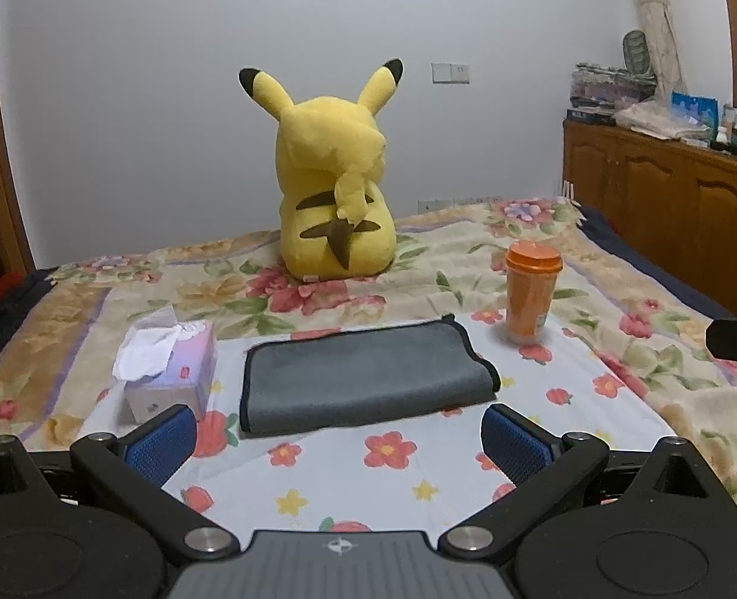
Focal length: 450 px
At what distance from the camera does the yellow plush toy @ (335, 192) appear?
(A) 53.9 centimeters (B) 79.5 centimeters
(B)
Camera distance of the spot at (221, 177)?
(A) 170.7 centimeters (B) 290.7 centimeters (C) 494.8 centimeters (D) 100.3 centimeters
(A)
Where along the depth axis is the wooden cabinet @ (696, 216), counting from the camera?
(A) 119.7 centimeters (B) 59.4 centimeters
(A)
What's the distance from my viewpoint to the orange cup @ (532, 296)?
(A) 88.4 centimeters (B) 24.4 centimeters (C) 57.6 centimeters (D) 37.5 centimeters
(C)
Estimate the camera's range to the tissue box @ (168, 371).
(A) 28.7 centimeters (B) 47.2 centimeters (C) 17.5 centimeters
(B)
